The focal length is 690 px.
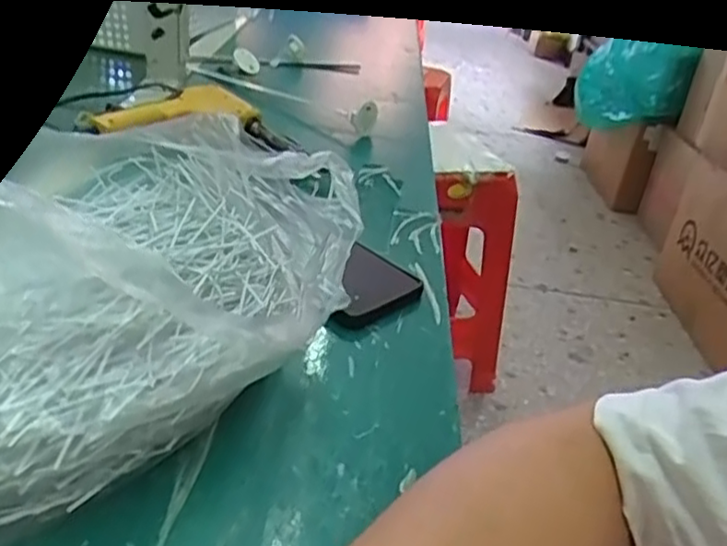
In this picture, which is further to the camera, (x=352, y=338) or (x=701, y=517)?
(x=352, y=338)

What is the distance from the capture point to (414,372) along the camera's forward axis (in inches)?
16.42

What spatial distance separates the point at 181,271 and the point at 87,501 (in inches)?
4.44

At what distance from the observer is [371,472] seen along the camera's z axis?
1.131ft

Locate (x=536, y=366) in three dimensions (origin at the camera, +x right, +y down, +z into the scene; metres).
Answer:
(0.431, 0.233, 1.725)

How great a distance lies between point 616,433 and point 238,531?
166mm

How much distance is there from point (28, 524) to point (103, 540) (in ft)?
0.108

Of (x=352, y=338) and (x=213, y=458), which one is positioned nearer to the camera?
(x=213, y=458)

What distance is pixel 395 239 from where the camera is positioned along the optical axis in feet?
1.875

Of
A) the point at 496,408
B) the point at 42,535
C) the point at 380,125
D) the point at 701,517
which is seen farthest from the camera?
the point at 496,408

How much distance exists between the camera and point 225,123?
15.69 inches

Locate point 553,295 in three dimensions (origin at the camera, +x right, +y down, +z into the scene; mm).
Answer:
(575, 68, 2101)

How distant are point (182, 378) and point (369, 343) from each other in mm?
159

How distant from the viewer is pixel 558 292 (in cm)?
212.3

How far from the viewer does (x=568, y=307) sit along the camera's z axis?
202.6 cm

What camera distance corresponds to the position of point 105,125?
65.4 centimetres

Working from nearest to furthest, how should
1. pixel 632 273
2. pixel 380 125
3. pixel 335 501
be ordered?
pixel 335 501 < pixel 380 125 < pixel 632 273

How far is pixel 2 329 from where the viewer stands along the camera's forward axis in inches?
11.13

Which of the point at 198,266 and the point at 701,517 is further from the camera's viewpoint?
the point at 198,266

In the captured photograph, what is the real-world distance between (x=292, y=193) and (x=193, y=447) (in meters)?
0.167

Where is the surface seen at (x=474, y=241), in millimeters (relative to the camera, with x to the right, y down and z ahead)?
(257, -73, 1595)

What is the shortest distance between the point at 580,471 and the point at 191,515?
0.168 meters

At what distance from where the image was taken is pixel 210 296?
34.5 centimetres
